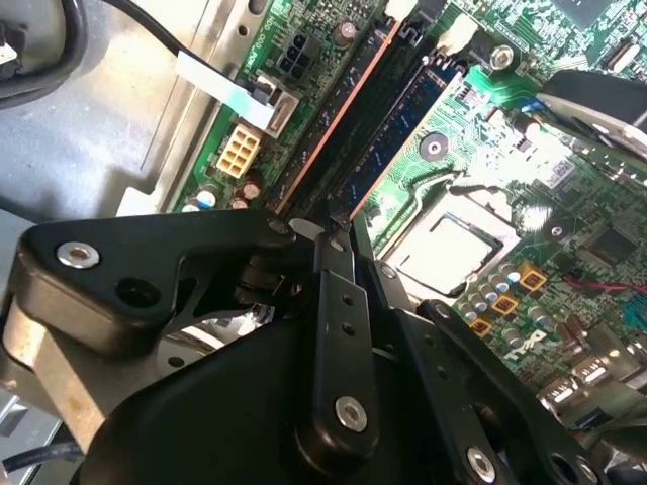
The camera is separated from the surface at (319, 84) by 14.7cm.
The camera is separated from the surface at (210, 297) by 10.1cm.
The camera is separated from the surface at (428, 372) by 8.1cm.
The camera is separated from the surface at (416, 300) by 20.1cm.
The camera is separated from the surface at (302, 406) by 6.4cm.
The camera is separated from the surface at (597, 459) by 18.3cm.
